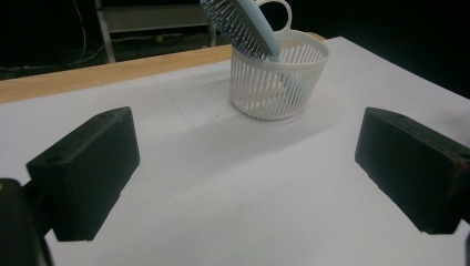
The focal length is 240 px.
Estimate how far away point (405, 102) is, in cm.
44.6
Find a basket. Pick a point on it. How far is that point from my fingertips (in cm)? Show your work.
Where the fingertips would meet: at (245, 122), depth ≈ 10.8 cm
Basket: at (272, 85), depth ≈ 30.3 cm
Forward = object depth − fingertip depth = 30.3 − 10.8 = 19.5 cm
Right of the fingertips ≈ 4.2 cm
Down from the fingertips ≈ -5.5 cm
Straight-line distance = √(forward² + right² + down²) = √(19.5² + 4.2² + (-5.5)²) = 20.7 cm
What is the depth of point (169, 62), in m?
0.478
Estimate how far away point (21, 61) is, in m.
1.356
